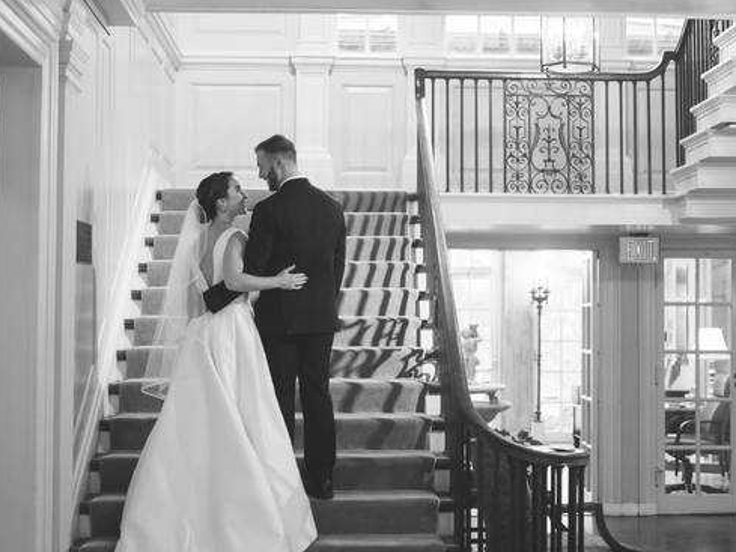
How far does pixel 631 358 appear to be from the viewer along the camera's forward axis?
9883mm

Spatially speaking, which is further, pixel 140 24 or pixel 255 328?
pixel 140 24

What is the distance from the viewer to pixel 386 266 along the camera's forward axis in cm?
754

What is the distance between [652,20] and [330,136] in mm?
3349

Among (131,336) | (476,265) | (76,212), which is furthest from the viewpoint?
(476,265)

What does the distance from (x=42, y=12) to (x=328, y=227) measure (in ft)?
5.04

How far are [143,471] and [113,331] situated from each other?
157 centimetres

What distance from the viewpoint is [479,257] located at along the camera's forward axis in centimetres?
1280

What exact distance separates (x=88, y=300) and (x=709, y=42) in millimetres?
4832

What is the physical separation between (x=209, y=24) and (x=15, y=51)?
197 inches

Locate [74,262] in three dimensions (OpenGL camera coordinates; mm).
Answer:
(-1304, 61, -5275)

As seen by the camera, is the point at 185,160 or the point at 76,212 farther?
the point at 185,160

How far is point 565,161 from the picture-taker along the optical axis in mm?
9632

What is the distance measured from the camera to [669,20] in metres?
11.0

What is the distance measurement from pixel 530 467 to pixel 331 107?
4.84m

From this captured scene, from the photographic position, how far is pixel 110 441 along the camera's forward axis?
19.6 ft

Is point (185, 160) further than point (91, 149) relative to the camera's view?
Yes

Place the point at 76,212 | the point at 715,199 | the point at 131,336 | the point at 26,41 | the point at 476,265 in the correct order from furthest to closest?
the point at 476,265
the point at 715,199
the point at 131,336
the point at 76,212
the point at 26,41

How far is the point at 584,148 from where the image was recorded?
9.85m

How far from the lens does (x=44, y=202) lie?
4.80m

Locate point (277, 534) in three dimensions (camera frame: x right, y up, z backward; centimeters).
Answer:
(-38, -109, -500)

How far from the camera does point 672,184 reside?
28.4ft

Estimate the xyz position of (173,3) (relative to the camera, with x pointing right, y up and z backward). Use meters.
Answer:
(-1.02, 1.43, -6.19)
